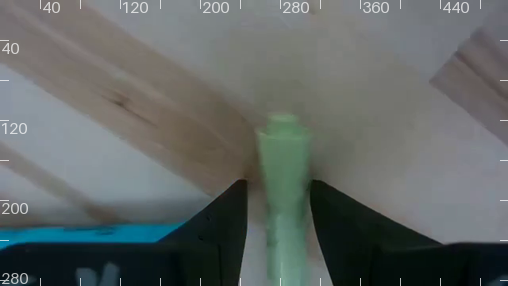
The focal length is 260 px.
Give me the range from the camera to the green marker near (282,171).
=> 10.5 cm
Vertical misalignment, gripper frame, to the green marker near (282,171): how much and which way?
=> up by 0.9 cm
